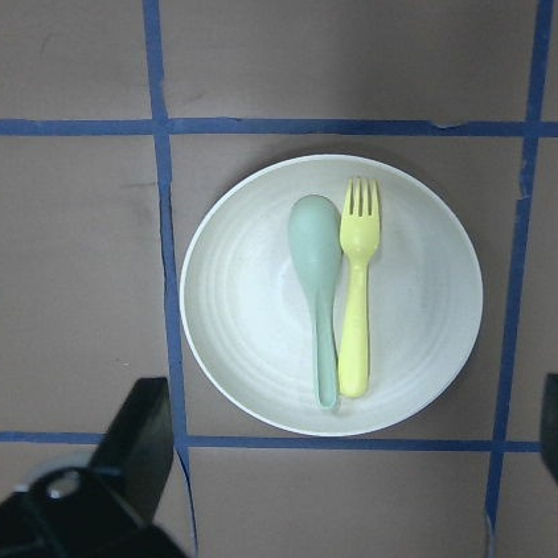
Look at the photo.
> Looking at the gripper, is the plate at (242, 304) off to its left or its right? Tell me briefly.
To line up with the plate at (242, 304), the gripper must shift left.
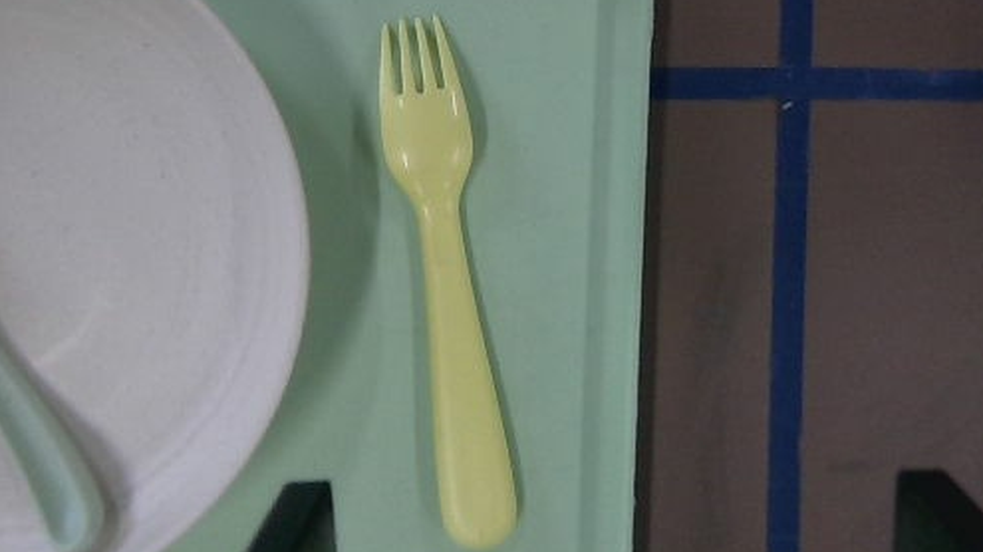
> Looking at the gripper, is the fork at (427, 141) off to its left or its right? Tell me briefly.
To line up with the fork at (427, 141), the gripper must shift left.
